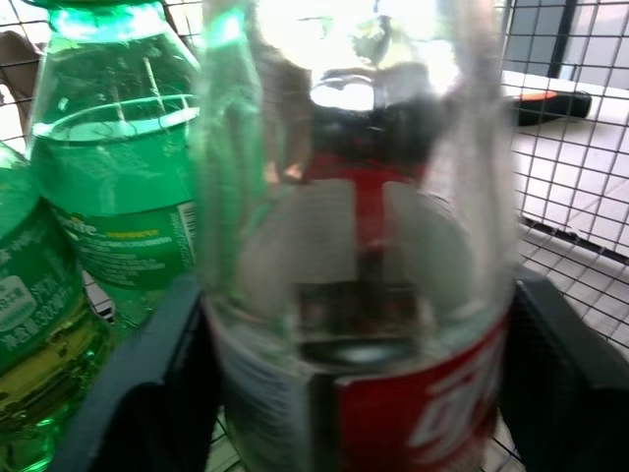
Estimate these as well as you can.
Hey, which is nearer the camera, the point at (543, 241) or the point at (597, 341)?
the point at (597, 341)
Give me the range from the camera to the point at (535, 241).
roughly 10.7 in
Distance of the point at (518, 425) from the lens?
roughly 2.8 in
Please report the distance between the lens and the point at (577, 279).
roughly 9.4 in
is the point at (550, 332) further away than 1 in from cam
yes
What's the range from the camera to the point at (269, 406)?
roughly 2.4 in
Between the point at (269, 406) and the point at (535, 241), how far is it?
roughly 10.5 in
